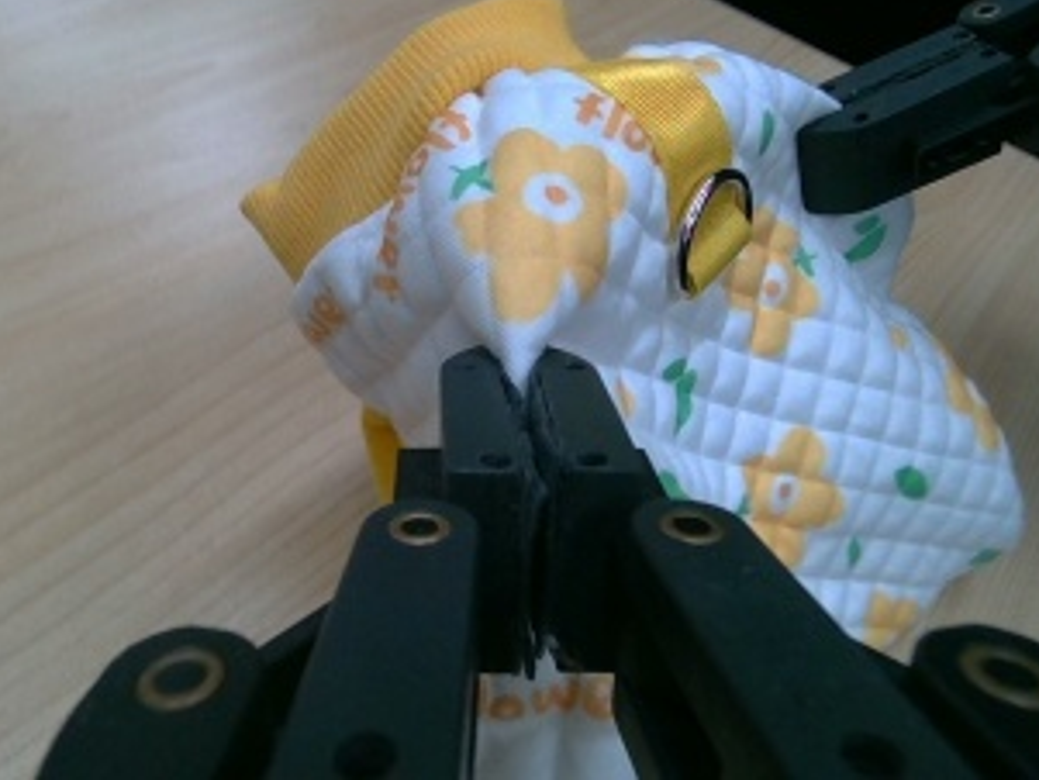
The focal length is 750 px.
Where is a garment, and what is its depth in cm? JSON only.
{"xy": [474, 208], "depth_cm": 10.9}
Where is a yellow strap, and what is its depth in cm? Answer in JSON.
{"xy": [661, 91], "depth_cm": 12.6}
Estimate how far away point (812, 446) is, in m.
0.16
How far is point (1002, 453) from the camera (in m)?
0.18
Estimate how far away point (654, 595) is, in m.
0.06
